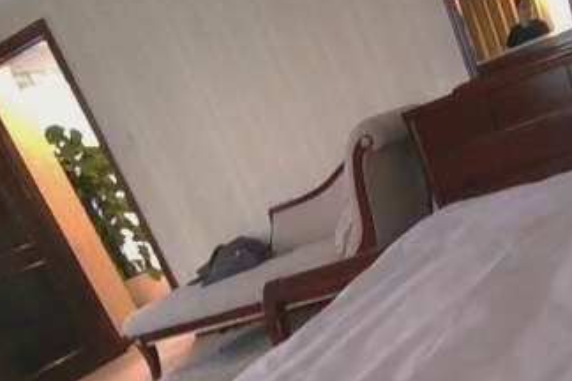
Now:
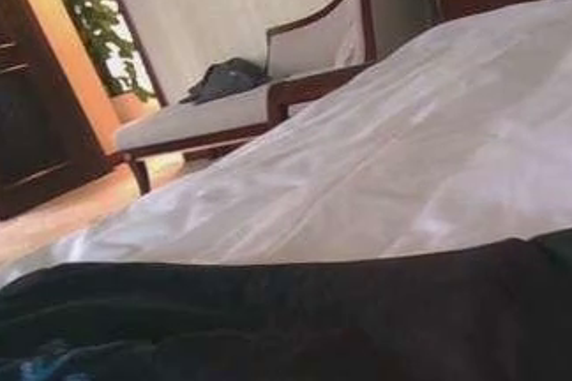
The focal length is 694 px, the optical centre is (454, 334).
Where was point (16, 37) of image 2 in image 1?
[35, 238]
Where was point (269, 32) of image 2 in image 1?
[271, 211]
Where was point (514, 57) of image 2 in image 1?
[504, 276]
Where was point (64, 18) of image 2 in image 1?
[81, 214]
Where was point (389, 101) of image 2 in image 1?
[375, 336]
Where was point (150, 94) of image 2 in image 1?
[163, 273]
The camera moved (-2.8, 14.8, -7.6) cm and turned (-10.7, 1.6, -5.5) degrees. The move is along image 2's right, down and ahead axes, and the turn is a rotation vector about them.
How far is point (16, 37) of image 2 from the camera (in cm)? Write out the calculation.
Match in image 1: (35, 238)
Lens distortion: too large to triangulate
Depth by eye: about 434.2 cm
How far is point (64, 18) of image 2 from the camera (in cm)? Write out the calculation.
Match in image 1: (81, 214)
Lens distortion: too large to triangulate
Depth by eye: about 462.5 cm
